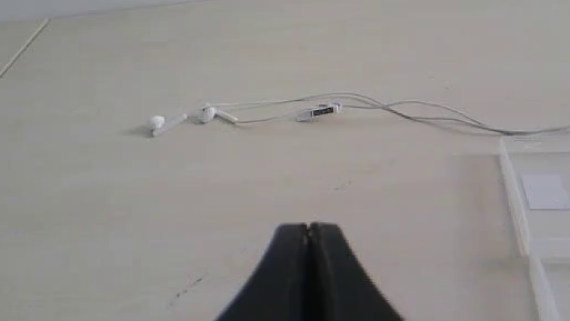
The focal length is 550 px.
Work out how far left or right the small white sticker located at (546, 192) is from the claw. Use centimeters.
right 14.9

How far must you still advance to be level with the small white sticker located at (546, 192)? Use centimeters. Digits only.
21.0

